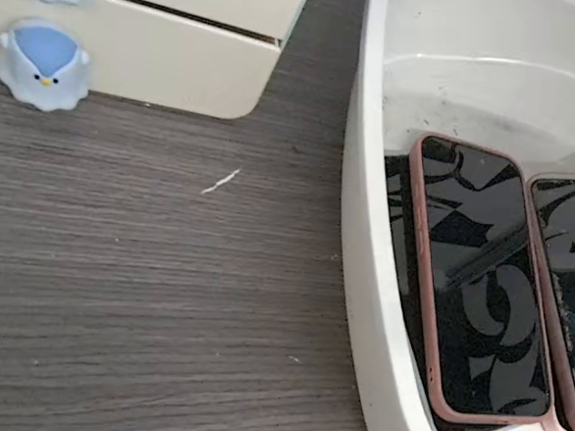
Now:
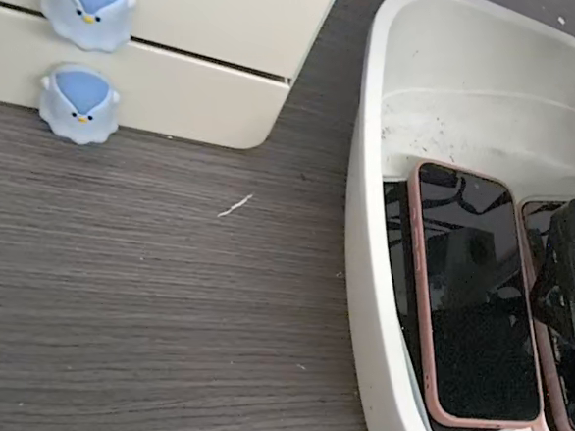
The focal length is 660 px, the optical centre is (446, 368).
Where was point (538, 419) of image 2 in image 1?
[548, 414]
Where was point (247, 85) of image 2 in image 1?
[233, 47]
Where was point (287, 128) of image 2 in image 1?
[277, 95]
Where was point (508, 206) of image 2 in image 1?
[513, 183]
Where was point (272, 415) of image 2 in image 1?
[262, 412]
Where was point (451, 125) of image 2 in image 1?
[455, 95]
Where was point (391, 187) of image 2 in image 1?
[390, 161]
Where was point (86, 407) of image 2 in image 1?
[55, 406]
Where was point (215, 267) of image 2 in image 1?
[199, 249]
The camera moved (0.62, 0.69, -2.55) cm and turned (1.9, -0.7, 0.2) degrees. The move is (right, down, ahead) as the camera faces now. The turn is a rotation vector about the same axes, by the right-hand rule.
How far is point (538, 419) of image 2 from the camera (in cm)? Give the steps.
Same point in image 1: (548, 414)
Lens distortion: small
Without the rotation = (548, 414) rotated by (-1.9, 0.7, -0.2) degrees = (557, 436)
Shift in x = 557 − 538 = 19 px
Pixels from centre = 557 − 446 = 111 px
Depth = (focal length × move right − pixels from centre × move ahead) / shift = (660 × 0.62 − 111 × (-2.55)) / 19 = (409.2 − (-283.05)) / 19 = 692.25 / 19 = 36.4 cm
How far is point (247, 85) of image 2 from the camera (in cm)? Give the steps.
Same point in image 1: (233, 47)
Lens distortion: small, but non-square pixels can throw off triangulation
Depth by eye ≈ 30.4 cm
